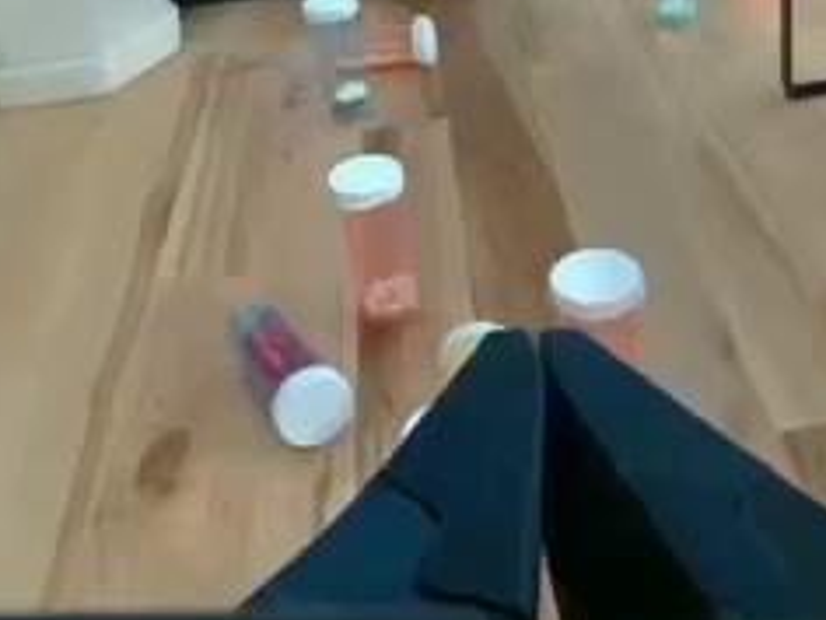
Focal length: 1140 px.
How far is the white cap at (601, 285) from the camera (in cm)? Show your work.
Physical size ≈ 2.6 cm
Edges: (551, 285), (642, 285)
Size in pixels = 642 − 551 = 91 px
Depth = focal length × physical size ÷ size in pixels = 1140 × 2.6 ÷ 91 = 32.6 cm
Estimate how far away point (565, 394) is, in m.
0.089
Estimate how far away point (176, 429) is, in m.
0.391
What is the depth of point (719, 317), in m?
0.402
